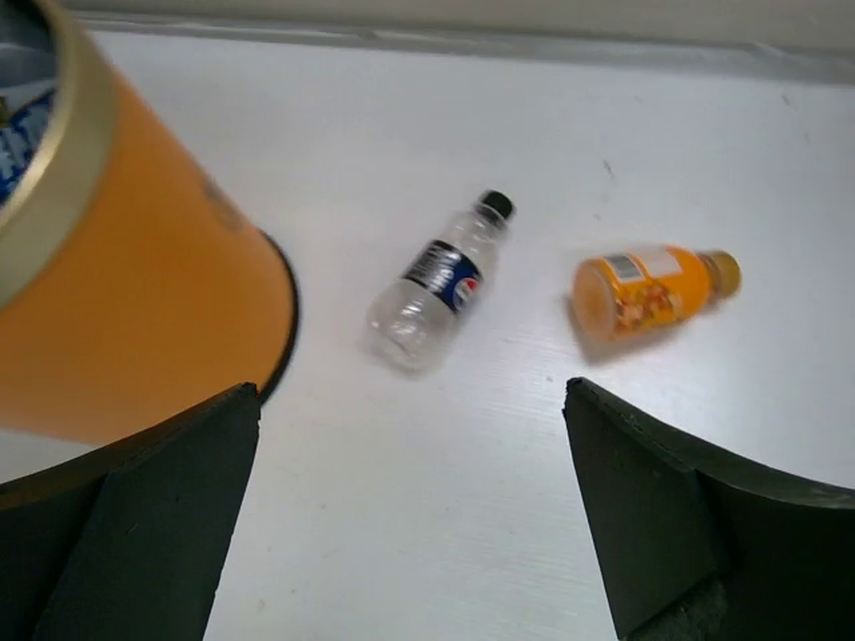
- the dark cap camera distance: 43.4 cm
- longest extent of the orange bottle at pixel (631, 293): 12.6 cm
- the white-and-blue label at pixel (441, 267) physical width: 5.1 cm
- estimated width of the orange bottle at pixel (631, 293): 5.6 cm
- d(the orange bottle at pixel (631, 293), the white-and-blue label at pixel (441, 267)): 13.7 cm
